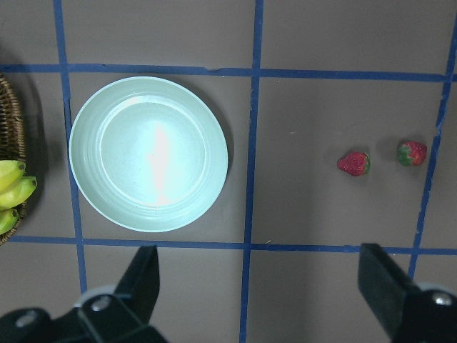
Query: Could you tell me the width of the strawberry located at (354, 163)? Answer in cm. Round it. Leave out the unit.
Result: 4
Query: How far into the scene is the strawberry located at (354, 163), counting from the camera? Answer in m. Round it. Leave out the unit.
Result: 0.41
